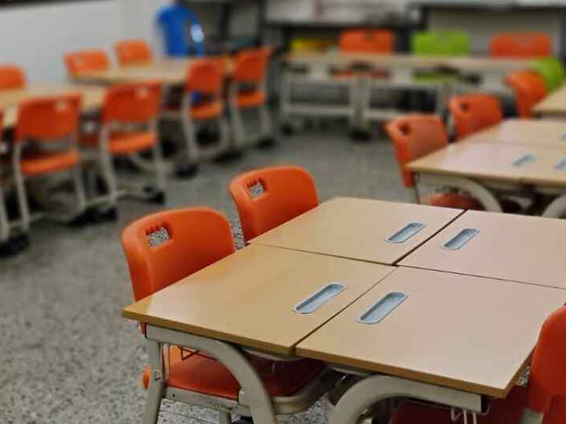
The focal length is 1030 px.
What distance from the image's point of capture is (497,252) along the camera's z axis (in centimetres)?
282

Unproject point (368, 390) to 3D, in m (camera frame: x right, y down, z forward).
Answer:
(0.17, 0.36, 2.15)

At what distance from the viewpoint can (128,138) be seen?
19.9 feet

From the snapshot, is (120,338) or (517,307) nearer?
(517,307)

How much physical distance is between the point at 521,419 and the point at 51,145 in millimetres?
4354

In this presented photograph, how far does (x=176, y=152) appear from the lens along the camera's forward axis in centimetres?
752

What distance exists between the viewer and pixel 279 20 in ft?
32.1

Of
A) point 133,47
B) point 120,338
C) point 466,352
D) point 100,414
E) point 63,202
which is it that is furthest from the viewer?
point 133,47

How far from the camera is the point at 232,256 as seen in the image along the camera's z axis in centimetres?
280

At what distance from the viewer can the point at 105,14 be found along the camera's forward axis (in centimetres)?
848

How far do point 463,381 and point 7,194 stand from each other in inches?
183

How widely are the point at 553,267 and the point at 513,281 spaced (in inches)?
6.0

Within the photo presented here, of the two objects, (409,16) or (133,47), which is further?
(409,16)

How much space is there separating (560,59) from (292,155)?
9.09 feet

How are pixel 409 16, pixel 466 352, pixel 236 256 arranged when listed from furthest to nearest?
1. pixel 409 16
2. pixel 236 256
3. pixel 466 352

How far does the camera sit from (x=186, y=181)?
679cm

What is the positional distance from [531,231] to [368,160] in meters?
4.22

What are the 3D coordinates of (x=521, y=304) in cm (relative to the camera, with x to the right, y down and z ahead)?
(53, 21, 243)

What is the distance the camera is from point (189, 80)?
6671 mm

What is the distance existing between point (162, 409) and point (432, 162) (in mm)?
1745

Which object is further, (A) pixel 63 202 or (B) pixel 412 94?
(B) pixel 412 94

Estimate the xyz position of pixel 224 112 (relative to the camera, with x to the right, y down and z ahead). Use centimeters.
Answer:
(-45, -77, 793)

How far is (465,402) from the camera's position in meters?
2.08
